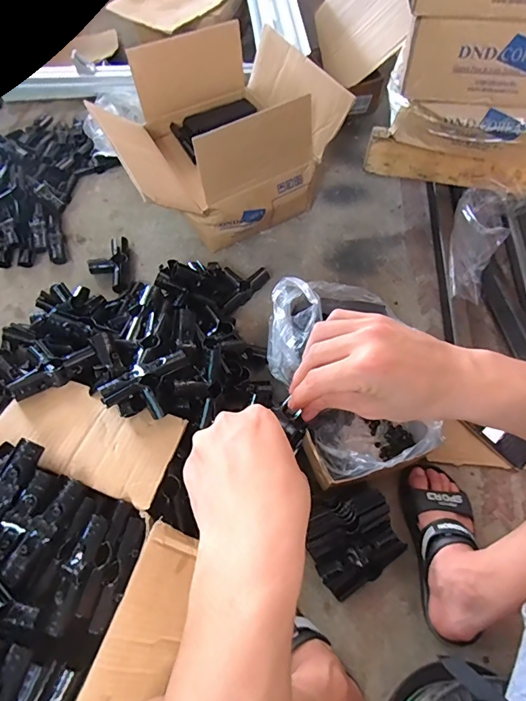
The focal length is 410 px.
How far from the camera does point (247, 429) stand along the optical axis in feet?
0.91

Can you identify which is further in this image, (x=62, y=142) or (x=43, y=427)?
(x=62, y=142)

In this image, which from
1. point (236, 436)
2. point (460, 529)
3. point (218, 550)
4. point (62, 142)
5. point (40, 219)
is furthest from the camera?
point (62, 142)

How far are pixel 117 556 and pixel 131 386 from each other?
21.8 centimetres

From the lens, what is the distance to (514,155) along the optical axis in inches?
33.50

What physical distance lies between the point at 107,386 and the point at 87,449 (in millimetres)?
98

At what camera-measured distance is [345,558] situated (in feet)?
2.00

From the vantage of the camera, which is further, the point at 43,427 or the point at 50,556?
the point at 43,427

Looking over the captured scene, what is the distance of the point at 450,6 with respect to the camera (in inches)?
26.18

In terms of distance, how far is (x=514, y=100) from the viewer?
30.18 inches

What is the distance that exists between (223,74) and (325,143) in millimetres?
318

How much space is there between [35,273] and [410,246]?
850mm

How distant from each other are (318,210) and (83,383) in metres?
0.70

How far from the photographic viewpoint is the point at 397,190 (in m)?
1.06

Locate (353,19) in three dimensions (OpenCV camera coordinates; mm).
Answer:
(249, -911, 1136)

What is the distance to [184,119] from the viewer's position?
1.00 m

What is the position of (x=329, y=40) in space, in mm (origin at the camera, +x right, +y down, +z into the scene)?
(201, -936, 1243)

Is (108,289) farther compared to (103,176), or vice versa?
(103,176)

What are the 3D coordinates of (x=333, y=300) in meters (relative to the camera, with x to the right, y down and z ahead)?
(0.133, -0.094, 0.775)

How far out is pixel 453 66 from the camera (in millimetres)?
732

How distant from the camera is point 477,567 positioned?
1.768ft

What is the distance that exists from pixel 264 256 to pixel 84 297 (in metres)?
0.39

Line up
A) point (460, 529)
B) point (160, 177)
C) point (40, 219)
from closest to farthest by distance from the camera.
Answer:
point (460, 529), point (160, 177), point (40, 219)
